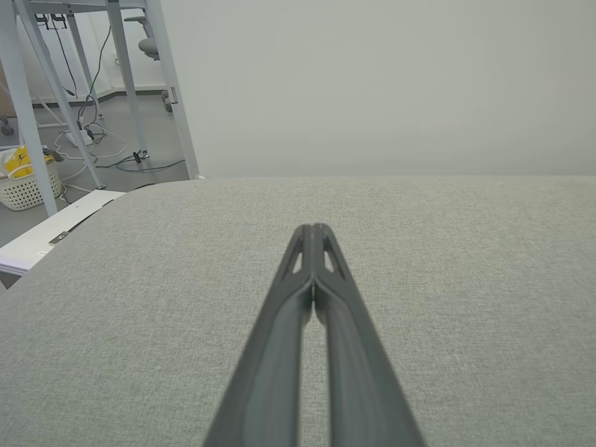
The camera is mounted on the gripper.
**depth from camera for point (397, 171)**
68.8 cm

**From the camera, how far is point (337, 48)?**
56.2 cm

**What's the camera's distance to point (165, 110)?**
234.6 cm

**How far is it from point (337, 48) over to point (397, 171)?**
29.1 cm

